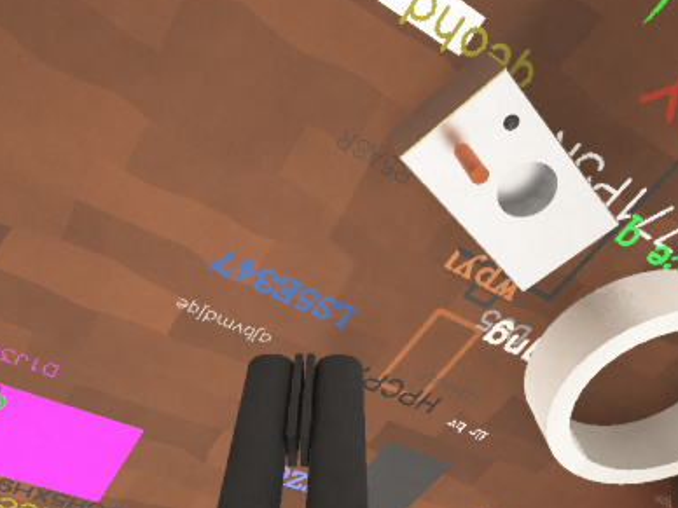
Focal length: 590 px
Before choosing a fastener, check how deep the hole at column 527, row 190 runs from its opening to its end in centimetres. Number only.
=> 0.9
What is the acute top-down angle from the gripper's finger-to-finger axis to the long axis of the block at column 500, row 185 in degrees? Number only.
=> 48
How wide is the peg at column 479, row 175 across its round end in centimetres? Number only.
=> 0.5
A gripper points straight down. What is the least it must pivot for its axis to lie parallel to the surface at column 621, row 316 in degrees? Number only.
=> 0
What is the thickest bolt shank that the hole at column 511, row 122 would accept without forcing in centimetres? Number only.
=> 0.5
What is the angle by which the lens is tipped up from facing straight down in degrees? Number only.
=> 32
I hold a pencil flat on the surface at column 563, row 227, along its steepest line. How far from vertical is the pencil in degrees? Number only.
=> 90
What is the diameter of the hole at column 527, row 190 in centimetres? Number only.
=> 1.8
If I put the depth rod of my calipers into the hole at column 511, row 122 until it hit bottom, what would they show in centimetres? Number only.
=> 0.7
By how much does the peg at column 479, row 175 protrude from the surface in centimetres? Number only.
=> 1.7
